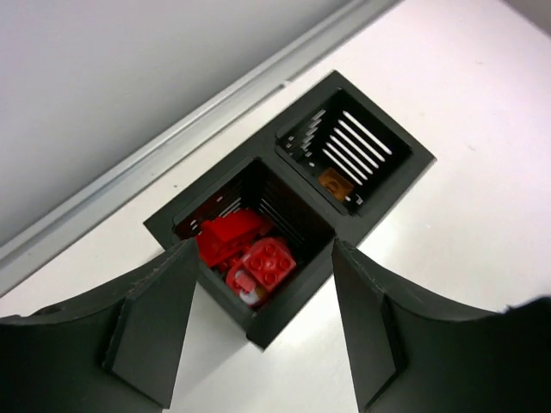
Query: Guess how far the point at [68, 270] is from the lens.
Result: Its depth is about 12.4 inches.
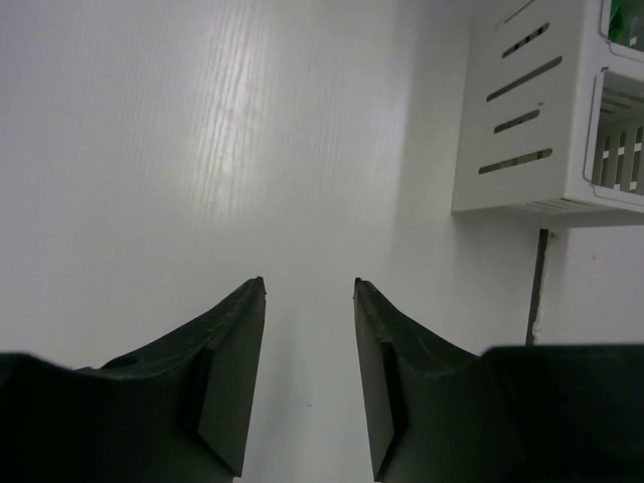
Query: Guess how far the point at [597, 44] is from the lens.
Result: Its depth is about 9.6 inches.
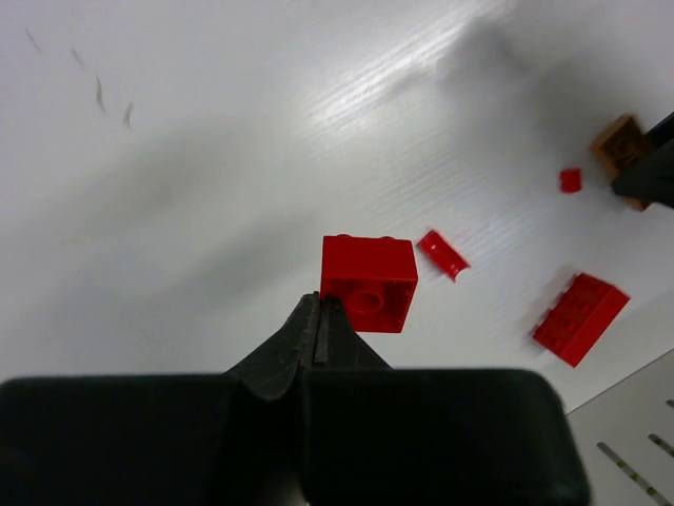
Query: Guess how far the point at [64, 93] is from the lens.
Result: Its depth is about 9.0 inches.
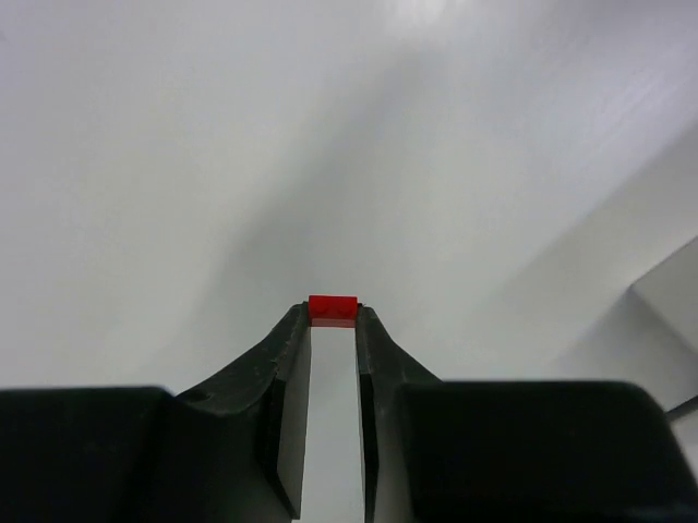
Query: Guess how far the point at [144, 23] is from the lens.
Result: Its depth is about 8.7 inches.
